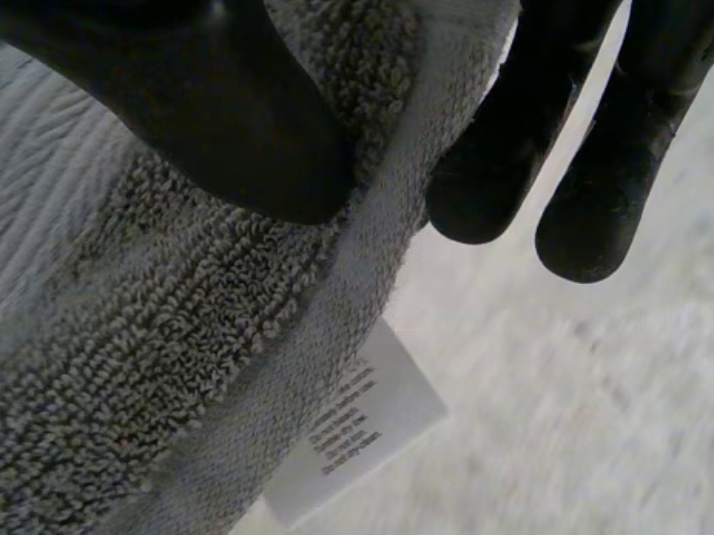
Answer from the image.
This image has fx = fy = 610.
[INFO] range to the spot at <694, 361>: 0.638 m.
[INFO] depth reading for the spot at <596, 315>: 0.642 m.
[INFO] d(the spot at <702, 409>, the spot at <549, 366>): 0.175 m.
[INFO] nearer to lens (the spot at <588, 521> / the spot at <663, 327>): The spot at <588, 521>.
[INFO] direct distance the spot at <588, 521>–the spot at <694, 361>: 0.218 m.
